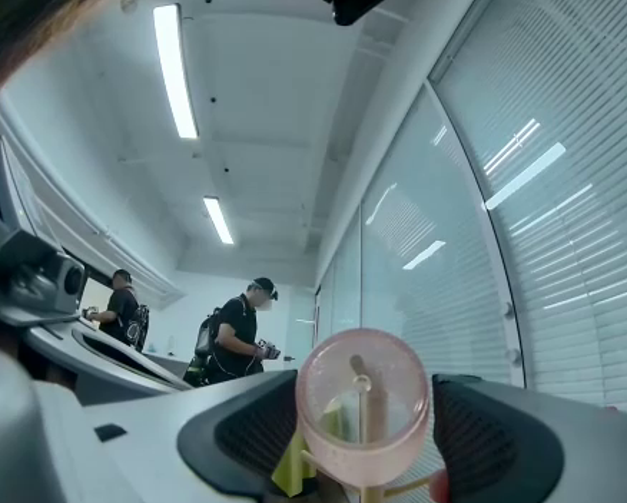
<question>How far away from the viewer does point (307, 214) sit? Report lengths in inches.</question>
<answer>About 131.5 in.</answer>
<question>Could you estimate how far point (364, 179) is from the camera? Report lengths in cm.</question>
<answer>About 167.4 cm.</answer>
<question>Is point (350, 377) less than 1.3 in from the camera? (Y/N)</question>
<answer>N.</answer>
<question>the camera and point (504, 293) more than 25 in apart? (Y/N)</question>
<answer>N.</answer>
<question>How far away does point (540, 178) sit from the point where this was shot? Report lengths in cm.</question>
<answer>About 30.4 cm.</answer>
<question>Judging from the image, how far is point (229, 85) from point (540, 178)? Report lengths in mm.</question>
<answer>About 2537 mm.</answer>
